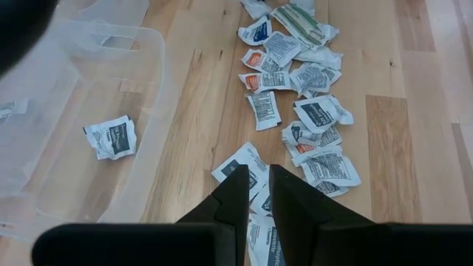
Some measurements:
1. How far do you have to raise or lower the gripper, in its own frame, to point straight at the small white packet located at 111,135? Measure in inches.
In the tool frame, the vertical correction needed to align with the small white packet located at 111,135 is 1.4 inches down.
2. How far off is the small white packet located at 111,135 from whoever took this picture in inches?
From where the picture was taken, the small white packet located at 111,135 is about 10.6 inches away.
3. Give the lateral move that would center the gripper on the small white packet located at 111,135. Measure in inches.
The TCP must translate sideways to align with the small white packet located at 111,135, by 6.1 inches left.
